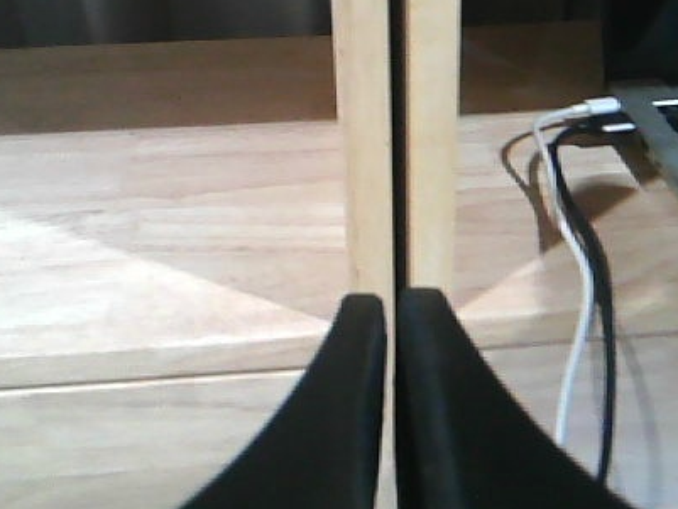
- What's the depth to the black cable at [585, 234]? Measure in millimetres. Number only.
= 350
